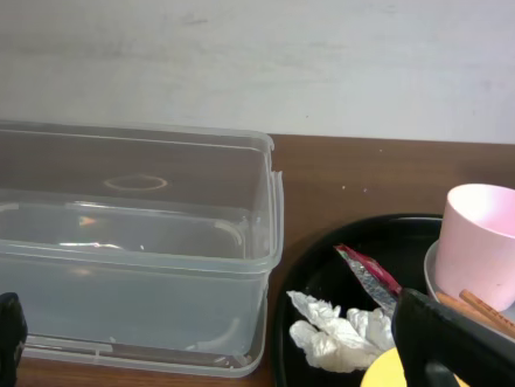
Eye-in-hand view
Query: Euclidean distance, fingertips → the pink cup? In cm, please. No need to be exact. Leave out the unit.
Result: 28
